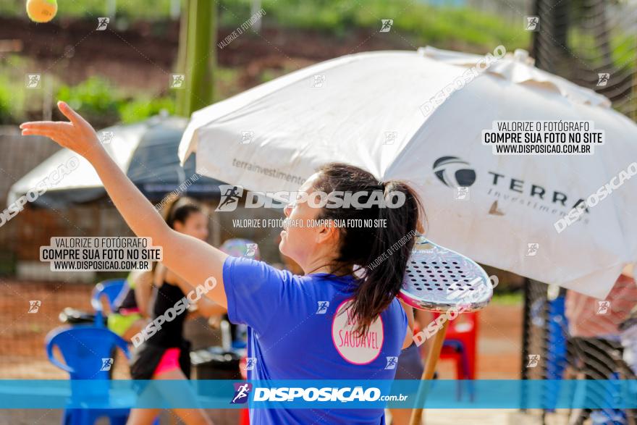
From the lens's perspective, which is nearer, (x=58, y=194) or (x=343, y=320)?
(x=343, y=320)

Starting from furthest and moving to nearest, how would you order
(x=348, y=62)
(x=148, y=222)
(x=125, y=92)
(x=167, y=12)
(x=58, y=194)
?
(x=167, y=12) > (x=125, y=92) > (x=58, y=194) > (x=348, y=62) > (x=148, y=222)

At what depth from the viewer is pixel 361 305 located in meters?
2.24

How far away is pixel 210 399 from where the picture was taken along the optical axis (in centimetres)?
549

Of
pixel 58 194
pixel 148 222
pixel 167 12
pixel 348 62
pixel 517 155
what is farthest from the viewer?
pixel 167 12

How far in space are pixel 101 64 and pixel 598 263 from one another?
2341 centimetres

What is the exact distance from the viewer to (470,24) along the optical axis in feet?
104

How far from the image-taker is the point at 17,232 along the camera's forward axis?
15562 mm

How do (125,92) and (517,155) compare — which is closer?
(517,155)

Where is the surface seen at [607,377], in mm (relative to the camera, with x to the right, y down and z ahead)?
(2000, 1142, 5660)

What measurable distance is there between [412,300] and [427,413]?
16.7ft

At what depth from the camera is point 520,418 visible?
6.74m

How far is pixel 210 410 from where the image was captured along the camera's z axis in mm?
5461

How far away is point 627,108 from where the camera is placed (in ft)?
21.5

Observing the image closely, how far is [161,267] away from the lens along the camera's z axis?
16.0ft

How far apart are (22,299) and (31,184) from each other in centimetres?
817

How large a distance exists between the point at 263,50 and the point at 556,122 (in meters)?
24.2

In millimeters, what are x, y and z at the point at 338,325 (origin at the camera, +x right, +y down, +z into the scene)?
(54, 309, 2240)

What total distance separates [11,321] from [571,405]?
9.14 metres

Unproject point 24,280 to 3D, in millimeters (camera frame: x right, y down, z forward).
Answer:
(-5495, 1271, 15281)

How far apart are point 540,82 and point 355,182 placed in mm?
2222

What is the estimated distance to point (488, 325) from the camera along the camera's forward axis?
47.4 ft

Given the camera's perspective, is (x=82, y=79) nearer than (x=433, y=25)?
Yes
